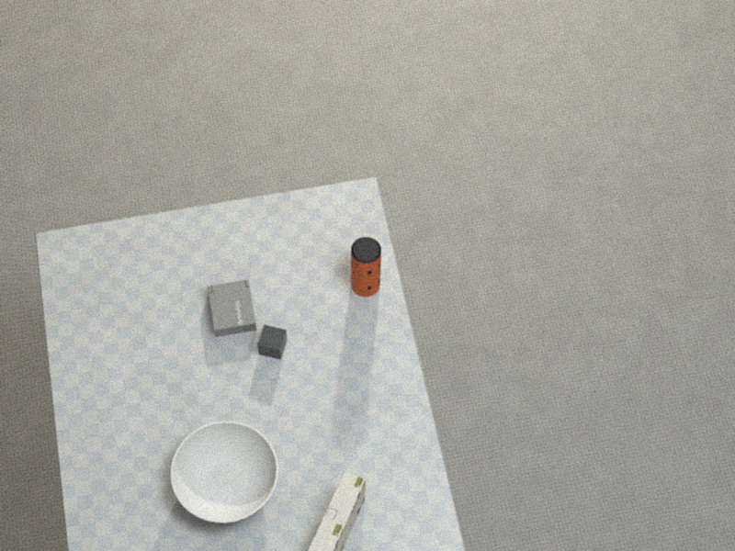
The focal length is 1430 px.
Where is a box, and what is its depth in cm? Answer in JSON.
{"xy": [231, 308], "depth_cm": 252.3}
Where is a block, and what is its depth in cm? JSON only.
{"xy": [272, 342], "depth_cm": 247.9}
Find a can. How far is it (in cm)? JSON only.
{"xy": [366, 266], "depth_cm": 246.3}
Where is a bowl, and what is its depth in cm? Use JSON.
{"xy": [224, 471], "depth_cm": 240.5}
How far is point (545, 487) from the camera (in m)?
3.120
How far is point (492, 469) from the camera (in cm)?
313.8
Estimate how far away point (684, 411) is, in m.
3.207
